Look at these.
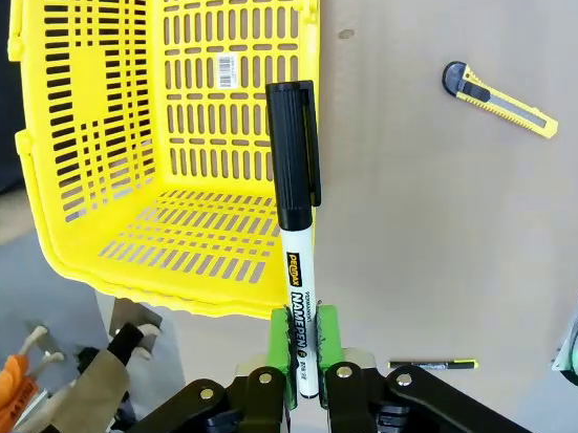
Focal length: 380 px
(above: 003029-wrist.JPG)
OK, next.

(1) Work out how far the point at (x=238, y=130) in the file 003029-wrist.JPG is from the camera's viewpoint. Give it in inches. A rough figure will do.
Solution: Roughly 17 inches.
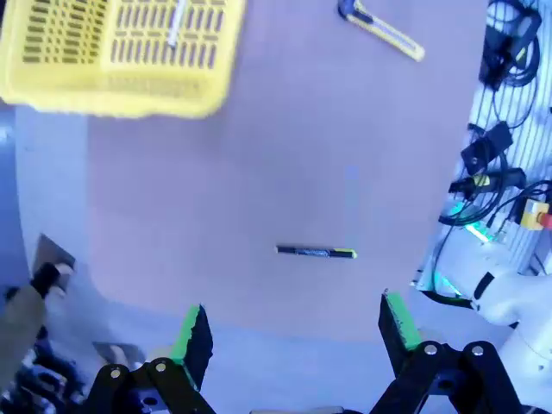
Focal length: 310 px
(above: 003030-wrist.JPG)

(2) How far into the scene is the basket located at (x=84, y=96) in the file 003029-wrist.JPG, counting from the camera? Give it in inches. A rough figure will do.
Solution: 13 inches.
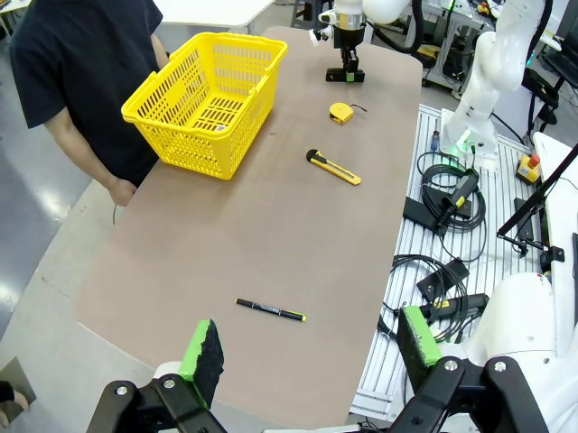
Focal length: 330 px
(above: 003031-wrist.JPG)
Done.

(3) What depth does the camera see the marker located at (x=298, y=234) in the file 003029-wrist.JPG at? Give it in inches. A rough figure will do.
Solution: 5 inches.
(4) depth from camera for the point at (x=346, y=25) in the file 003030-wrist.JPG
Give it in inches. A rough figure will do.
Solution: Maybe 15 inches.
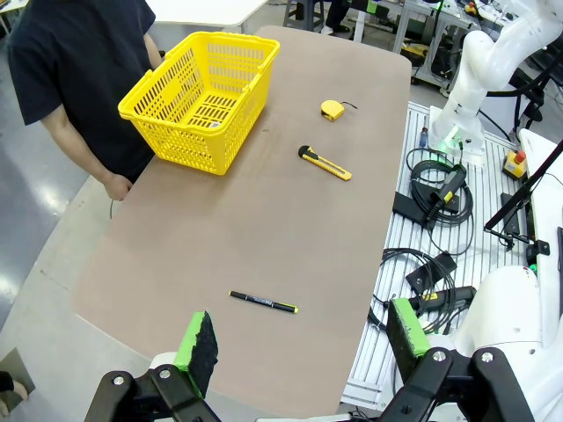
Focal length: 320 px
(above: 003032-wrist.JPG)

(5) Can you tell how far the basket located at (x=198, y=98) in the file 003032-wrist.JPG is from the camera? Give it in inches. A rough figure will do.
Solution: Roughly 34 inches from the viewpoint.
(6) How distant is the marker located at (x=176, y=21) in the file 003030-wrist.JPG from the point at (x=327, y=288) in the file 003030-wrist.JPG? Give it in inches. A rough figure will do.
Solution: 19 inches
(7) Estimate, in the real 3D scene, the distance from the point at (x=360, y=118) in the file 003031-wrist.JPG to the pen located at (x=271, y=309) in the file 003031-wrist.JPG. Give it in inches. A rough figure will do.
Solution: They're about 22 inches apart.
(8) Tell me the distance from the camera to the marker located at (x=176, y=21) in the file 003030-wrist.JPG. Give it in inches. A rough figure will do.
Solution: Approximately 14 inches.
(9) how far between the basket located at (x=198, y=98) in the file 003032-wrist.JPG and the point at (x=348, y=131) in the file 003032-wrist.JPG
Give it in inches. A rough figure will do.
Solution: That's roughly 17 inches.
